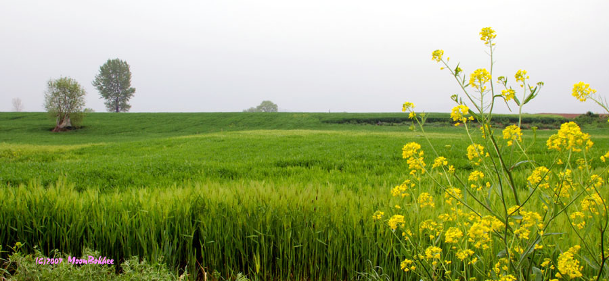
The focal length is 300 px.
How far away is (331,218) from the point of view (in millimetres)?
2699

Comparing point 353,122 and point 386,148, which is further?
point 353,122

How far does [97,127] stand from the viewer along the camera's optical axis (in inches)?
1775

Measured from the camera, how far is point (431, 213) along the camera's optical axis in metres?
2.75

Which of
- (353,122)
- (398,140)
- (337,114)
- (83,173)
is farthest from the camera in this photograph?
(337,114)

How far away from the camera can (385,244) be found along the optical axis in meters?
2.42

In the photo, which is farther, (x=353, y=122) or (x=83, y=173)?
(x=353, y=122)

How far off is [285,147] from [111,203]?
10.8 metres

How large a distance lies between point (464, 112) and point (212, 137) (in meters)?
19.7

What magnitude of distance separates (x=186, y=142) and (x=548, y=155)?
16.6m

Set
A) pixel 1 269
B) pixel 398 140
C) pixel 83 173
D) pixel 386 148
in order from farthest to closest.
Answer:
pixel 398 140
pixel 386 148
pixel 83 173
pixel 1 269

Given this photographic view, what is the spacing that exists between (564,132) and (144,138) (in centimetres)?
3660

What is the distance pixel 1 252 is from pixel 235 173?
198 inches

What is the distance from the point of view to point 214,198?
304cm

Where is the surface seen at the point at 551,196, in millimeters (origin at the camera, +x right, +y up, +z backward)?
(1318, -297, -1589)

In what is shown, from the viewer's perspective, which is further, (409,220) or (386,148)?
(386,148)

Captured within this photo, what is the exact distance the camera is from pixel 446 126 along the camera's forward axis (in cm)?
4397

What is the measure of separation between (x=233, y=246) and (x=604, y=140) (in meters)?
19.4

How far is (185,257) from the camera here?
269 centimetres

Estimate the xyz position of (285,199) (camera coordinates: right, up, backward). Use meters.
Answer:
(-0.19, -0.61, -3.05)

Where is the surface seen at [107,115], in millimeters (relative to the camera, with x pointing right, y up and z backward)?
(-37894, 4875, -57281)

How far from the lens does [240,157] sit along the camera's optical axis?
1091cm

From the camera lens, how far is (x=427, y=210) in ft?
9.53
